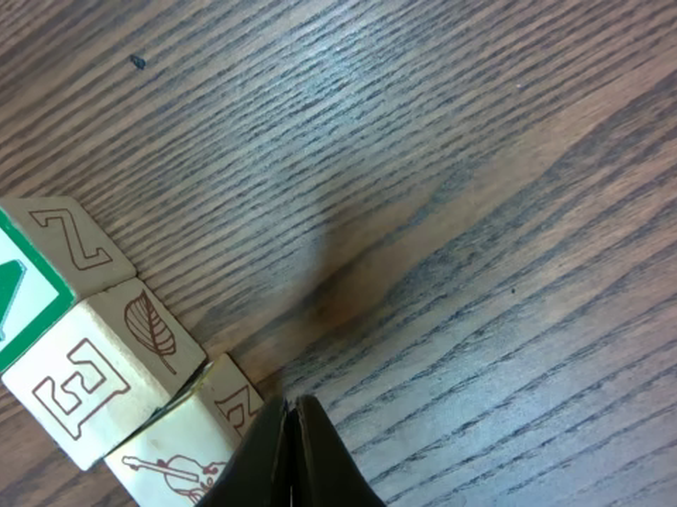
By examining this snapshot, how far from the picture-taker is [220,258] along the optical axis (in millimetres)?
124

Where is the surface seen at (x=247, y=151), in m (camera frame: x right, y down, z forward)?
(-0.024, -0.027, 0.120)

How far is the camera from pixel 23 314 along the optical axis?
3.75 inches

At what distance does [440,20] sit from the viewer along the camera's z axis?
11.6 centimetres

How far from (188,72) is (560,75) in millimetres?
94

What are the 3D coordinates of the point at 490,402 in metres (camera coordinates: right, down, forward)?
(0.041, 0.040, 0.129)

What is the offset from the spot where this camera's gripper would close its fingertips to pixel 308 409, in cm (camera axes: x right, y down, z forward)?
(0.5, -0.6, -1.1)

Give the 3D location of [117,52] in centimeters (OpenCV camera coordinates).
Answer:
(-5.9, -5.4, 11.6)

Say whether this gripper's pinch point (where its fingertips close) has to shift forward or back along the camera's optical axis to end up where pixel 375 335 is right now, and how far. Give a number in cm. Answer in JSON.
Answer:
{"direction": "forward", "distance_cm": 3.2}

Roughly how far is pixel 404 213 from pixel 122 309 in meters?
0.07

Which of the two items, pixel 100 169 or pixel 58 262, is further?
pixel 100 169

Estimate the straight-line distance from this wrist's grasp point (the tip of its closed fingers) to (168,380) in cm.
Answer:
3.1

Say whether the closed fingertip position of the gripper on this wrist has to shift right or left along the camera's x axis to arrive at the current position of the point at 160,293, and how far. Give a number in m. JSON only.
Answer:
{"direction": "left", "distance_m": 0.040}

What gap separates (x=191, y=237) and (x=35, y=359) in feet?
0.16

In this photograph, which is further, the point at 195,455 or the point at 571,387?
the point at 571,387

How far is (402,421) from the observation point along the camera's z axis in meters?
0.13

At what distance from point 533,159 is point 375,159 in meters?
0.04

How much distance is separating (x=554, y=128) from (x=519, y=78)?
0.050 feet

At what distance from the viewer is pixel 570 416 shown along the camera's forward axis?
0.13 meters

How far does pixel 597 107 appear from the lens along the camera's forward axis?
11.9 centimetres

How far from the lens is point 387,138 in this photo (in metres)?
0.12

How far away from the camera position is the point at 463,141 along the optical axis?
0.392ft

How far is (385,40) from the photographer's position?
0.12 meters

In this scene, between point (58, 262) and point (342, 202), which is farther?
point (342, 202)

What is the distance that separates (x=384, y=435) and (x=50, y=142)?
0.12 m
